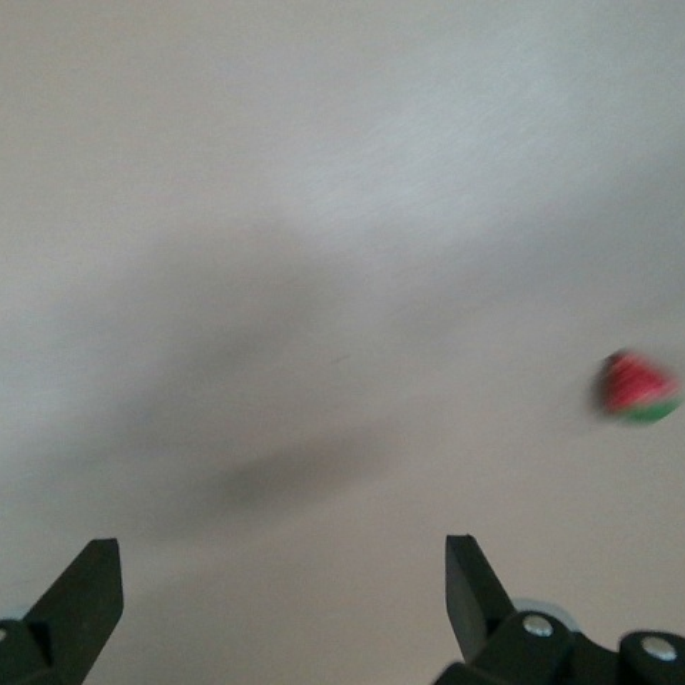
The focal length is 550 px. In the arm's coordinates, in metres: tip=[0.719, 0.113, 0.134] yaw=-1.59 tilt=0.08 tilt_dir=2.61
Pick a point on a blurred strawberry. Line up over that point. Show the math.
Blurred strawberry: pixel (638, 386)
Where the gripper would land: (308, 405)
Offset right in the image ≈ 0.176 m
Offset up in the image ≈ 0.012 m
Image right, in the arm's axes = (cos(yaw), sin(yaw)) = (cos(-1.59), sin(-1.59)) = (-0.019, -1.000)
Image up, in the arm's axes = (-sin(yaw), cos(yaw)) = (1.000, -0.019)
Move = offset right * image right + offset up * image up = 0.176 * (-0.019, -1.000) + 0.012 * (1.000, -0.019) = (0.009, -0.176) m
New position = tip + move = (0.719, 0.113) + (0.009, -0.176) = (0.728, -0.063) m
Distance to move = sqrt(0.009^2 + (-0.176)^2) = 0.176 m
Lined up before moving (within 0.02 m)? 0.176 >= 0.02, so no
